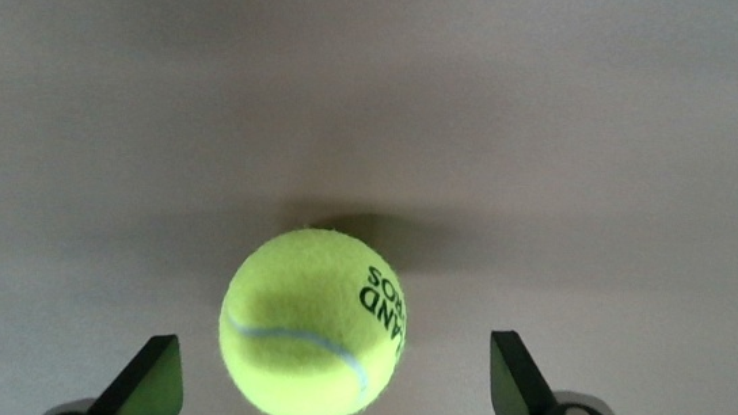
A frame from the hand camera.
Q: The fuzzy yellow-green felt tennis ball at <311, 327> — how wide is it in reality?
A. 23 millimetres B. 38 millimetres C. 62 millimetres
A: C. 62 millimetres
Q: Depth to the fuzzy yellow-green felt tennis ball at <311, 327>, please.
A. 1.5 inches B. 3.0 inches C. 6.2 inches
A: C. 6.2 inches
